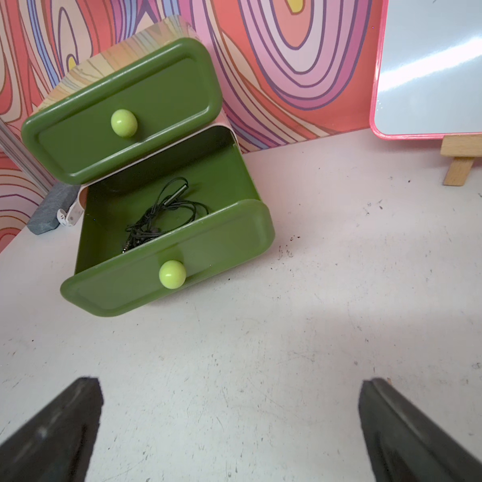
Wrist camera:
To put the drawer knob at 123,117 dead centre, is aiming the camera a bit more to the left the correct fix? yes
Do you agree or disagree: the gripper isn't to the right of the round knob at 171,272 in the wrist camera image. disagree
